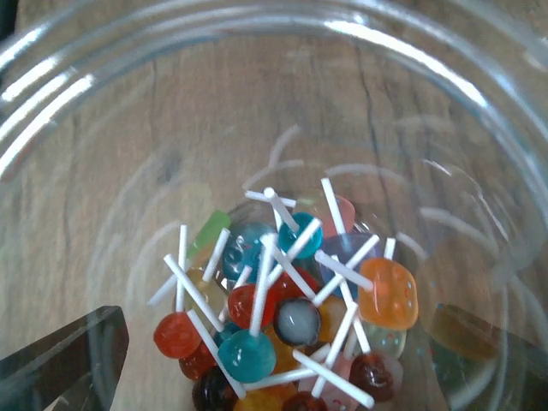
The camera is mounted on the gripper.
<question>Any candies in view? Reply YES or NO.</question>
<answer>YES.</answer>
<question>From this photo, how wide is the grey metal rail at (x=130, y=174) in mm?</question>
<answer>No grey metal rail in view.</answer>
